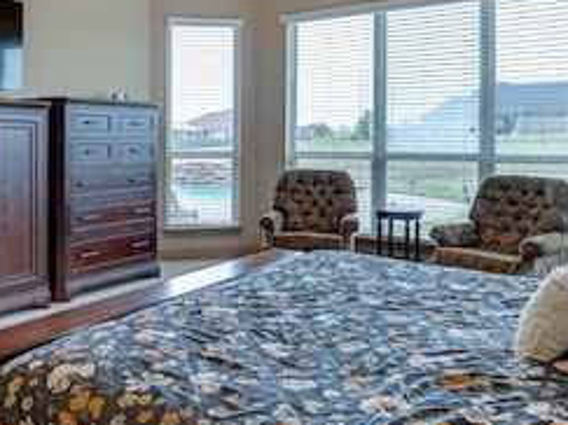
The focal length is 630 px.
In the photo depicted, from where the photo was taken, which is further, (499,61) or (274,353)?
(499,61)

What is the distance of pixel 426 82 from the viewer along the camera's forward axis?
17.9 feet

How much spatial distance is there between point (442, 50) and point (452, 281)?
125 inches

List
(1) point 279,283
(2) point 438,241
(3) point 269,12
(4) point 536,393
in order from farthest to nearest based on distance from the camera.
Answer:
(3) point 269,12 → (2) point 438,241 → (1) point 279,283 → (4) point 536,393

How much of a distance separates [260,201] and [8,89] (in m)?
2.63

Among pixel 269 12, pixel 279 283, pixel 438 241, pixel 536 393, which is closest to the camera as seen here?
pixel 536 393

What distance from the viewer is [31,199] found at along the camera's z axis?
4.30 m

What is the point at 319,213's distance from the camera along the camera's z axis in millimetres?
5269

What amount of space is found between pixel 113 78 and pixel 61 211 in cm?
148

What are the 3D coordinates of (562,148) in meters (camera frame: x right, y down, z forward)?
(2.03, -0.52, 5.01)

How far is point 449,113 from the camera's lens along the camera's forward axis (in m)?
5.38

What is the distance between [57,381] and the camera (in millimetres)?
1536

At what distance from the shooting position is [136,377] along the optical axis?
1.53 metres

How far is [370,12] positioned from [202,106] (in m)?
1.77

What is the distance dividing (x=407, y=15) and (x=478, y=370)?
430 cm

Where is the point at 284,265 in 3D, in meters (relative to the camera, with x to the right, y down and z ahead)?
(-0.02, 0.22, 2.92)

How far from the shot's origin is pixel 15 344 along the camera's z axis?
1905mm

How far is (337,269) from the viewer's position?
110 inches

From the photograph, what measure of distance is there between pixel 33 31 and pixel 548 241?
3.94m

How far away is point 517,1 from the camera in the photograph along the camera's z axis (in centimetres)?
501

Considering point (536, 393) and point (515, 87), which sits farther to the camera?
point (515, 87)

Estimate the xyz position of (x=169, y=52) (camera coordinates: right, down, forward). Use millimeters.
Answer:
(-1104, -1537, 5774)
